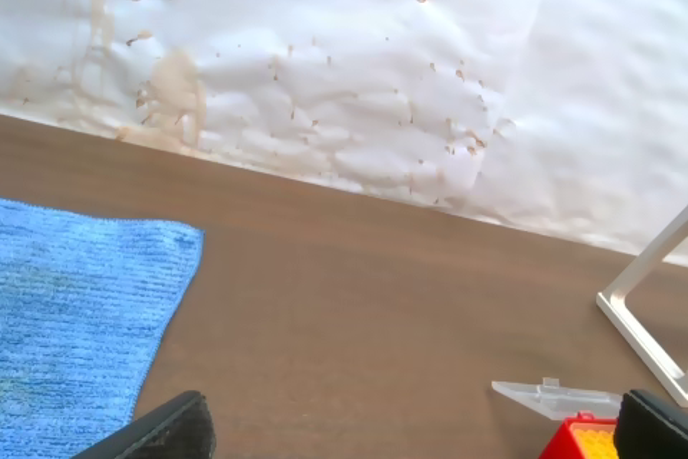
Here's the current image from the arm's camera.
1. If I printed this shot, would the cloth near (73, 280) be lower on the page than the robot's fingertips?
no
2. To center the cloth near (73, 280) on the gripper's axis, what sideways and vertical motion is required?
left by 25.1 cm; down by 9.4 cm
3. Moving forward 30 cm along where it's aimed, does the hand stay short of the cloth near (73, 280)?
no
